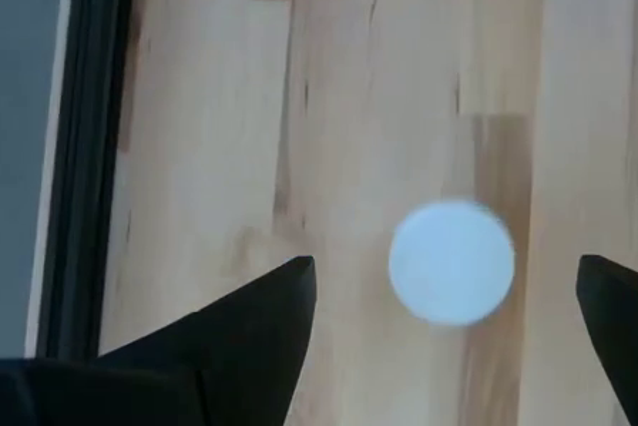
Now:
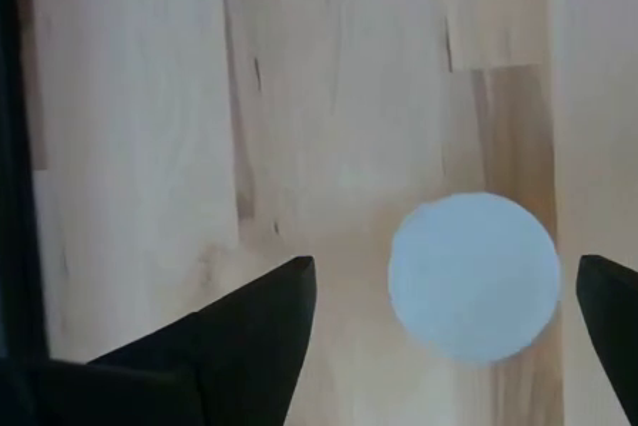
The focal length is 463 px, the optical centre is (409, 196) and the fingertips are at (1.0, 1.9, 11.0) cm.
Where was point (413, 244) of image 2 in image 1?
[411, 234]
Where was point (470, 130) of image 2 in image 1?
[467, 161]
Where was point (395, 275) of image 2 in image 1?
[394, 265]
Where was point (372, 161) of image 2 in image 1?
[386, 178]
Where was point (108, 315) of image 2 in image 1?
[157, 280]
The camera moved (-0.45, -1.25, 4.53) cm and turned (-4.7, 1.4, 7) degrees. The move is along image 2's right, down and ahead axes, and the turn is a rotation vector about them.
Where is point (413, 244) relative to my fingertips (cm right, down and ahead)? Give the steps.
Same point in image 1: (411, 234)
Lens distortion: small
Without the rotation = (411, 234) rotated by (4.7, -1.4, -7) degrees = (402, 196)
Disparity in y = 196 - 244 = -48 px
Pixels from centre = 196 - 196 = 0 px
Depth = (focal length × move down - pixels from centre × move ahead) / disparity = (463 × (-1.25) - 0 × 4.53) / (-48) = (-578.75 - 0) / (-48) = -578.75 / (-48) = 12.1 cm
Right of the camera = (x - centre x) × depth / focal length = (413 - 409) × 12.1 / 463 = 0.1 cm
Down from the camera = (y - centre y) × depth / focal length = (244 - 196) × 12.1 / 463 = 1.3 cm
From the fingertips = (right, down, depth) - fingertips = (0.1, 1.3, 12.1) - (1.0, 1.9, 11.0) = (-0.9, -0.6, 1.1) cm
Between the fingers? maybe
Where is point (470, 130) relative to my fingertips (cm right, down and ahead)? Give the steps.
Same point in image 1: (467, 161)
Lens distortion: small
Without the rotation = (467, 161) rotated by (4.7, -1.4, -7) degrees = (449, 117)
Disparity in x = 449 - 470 = -21 px
Pixels from centre = 449 - 409 = 40 px
Depth = (focal length × move right - pixels from centre × move ahead) / disparity = (463 × (-0.45) - 40 × 4.53) / (-21) = (-208.35 - 181.2) / (-21) = -389.55 / (-21) = 18.6 cm
Right of the camera = (x - centre x) × depth / focal length = (470 - 409) × 18.6 / 463 = 2.5 cm
Down from the camera = (y - centre y) × depth / focal length = (130 - 196) × 18.6 / 463 = -2.7 cm
From the fingertips = (right, down, depth) - fingertips = (2.5, -2.7, 18.6) - (1.0, 1.9, 11.0) = (1.5, -4.6, 7.6) cm
Between the fingers? no
